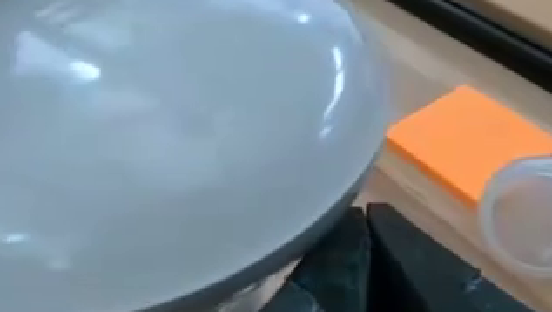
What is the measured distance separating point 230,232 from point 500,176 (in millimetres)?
204

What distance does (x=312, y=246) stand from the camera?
0.089 metres

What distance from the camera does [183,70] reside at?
0.378ft

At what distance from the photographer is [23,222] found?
0.093m

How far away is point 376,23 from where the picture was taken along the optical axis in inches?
17.22

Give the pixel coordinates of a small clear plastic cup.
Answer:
(538, 217)

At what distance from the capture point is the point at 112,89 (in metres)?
0.112

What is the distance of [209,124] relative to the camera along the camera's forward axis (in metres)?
0.106

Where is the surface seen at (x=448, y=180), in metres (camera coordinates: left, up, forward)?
(-0.094, -0.013, 0.303)

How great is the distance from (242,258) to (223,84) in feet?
0.125

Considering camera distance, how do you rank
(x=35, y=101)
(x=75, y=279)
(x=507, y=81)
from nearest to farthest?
1. (x=75, y=279)
2. (x=35, y=101)
3. (x=507, y=81)

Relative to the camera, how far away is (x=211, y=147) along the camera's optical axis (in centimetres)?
10.3

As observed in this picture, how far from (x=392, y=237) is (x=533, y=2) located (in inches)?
17.81

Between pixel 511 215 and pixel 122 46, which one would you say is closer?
pixel 122 46

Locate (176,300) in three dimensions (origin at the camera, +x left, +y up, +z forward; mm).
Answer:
(15, -21, 86)

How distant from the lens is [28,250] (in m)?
0.090

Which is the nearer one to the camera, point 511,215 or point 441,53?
point 511,215

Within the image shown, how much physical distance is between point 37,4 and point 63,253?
66mm
